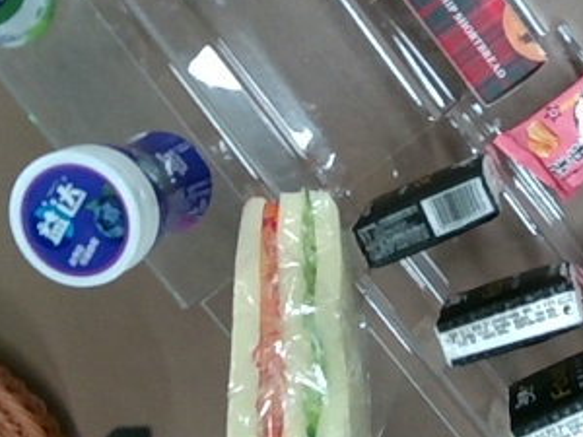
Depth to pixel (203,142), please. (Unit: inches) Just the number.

15.1

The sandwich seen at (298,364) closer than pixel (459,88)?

Yes

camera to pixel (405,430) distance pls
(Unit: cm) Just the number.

54.9

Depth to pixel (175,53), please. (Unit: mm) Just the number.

384

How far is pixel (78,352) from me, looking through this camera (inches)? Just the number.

23.7

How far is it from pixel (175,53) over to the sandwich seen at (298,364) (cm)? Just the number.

16.9

